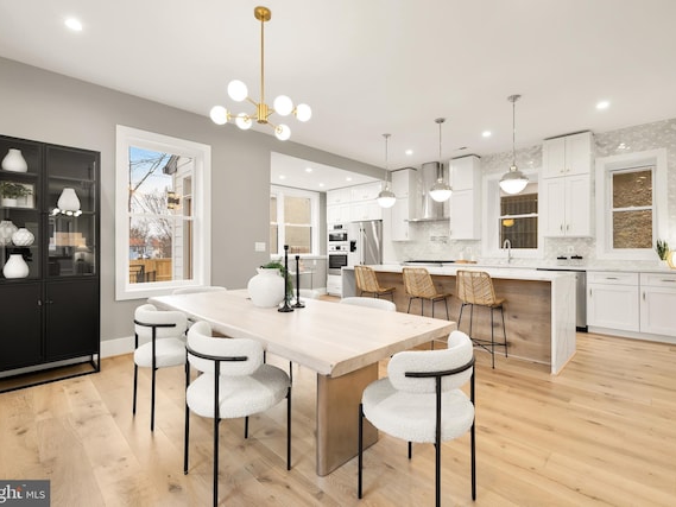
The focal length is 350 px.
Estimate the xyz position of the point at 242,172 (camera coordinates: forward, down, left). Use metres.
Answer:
(4.61, -1.06, 1.24)

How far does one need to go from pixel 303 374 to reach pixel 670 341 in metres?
4.28

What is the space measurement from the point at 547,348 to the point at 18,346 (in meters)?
4.55

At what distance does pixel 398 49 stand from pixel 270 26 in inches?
40.3

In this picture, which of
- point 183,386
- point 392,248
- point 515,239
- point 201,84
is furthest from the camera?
point 392,248

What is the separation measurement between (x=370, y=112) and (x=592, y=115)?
2.69 m

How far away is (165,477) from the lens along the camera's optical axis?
5.69 feet

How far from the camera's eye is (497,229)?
6063 mm

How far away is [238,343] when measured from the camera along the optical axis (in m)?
1.49

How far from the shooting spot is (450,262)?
6308 mm

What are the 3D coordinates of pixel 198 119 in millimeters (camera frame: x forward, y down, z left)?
(4232, -1603, 1654)

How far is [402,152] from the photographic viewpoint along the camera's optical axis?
5.90 m

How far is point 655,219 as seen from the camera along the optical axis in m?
4.52

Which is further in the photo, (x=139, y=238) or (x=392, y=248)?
(x=392, y=248)

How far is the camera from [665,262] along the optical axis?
4.26m

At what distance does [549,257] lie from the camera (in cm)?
531

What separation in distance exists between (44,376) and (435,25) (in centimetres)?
432

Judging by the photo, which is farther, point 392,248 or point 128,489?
point 392,248

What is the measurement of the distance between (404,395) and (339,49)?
2.66m

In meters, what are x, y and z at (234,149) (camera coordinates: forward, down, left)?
(4.53, -1.34, 1.32)

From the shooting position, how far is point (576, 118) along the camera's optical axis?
423 cm

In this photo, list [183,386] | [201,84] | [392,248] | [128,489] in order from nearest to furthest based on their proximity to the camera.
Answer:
[128,489] → [183,386] → [201,84] → [392,248]

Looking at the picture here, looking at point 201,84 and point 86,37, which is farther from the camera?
point 201,84
